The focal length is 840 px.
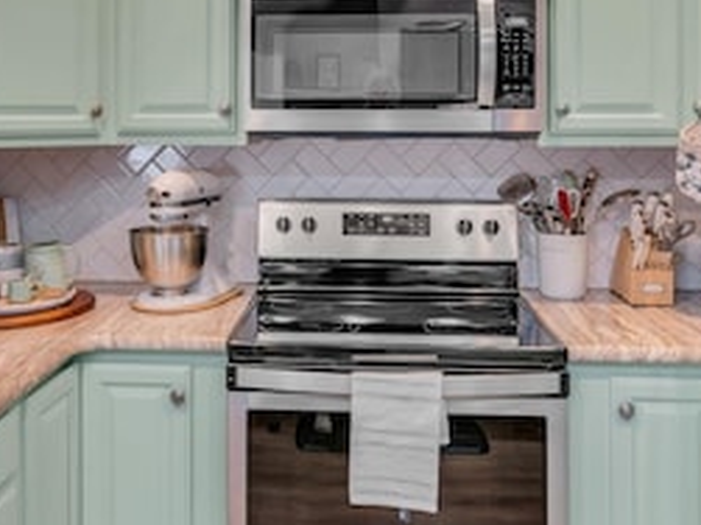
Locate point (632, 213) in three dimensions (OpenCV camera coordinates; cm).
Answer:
(75, -14, 232)

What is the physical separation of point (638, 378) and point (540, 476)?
31cm

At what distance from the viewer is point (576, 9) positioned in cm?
214

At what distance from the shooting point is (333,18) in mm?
2096

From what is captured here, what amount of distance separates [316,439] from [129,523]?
510 mm

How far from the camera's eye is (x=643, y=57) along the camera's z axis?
215 cm

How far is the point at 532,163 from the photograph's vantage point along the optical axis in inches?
98.6

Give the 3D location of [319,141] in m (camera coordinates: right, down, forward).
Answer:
(-0.09, -0.37, 2.50)

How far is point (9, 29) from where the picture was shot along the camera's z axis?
199 centimetres

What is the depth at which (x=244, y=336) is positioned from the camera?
1.99 meters

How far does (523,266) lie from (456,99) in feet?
2.09

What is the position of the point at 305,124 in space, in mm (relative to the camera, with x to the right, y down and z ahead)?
(-117, -362, 2143)

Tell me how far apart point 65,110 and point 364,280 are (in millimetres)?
922

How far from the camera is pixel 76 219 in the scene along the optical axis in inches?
101

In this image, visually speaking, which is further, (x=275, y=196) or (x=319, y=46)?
(x=275, y=196)

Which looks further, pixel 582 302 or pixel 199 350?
pixel 582 302

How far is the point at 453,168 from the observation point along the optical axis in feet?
8.16

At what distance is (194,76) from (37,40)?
41cm

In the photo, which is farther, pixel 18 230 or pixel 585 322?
pixel 18 230

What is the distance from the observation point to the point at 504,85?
2.11 m

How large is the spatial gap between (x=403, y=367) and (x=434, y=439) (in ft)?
0.53
